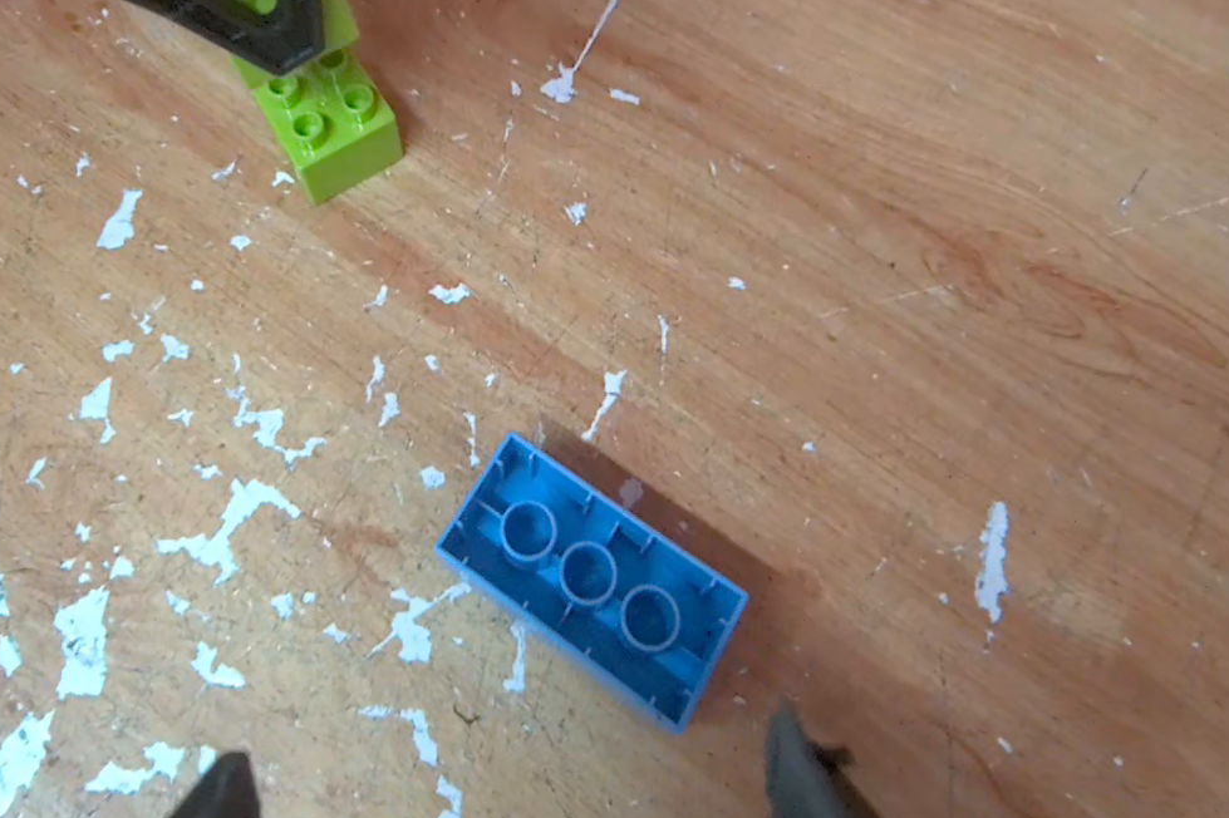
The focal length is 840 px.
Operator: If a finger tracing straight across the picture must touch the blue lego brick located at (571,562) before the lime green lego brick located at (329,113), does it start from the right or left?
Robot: right
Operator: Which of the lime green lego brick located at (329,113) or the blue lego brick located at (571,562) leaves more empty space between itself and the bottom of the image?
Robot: the lime green lego brick
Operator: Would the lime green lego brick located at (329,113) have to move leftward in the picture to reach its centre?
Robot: no
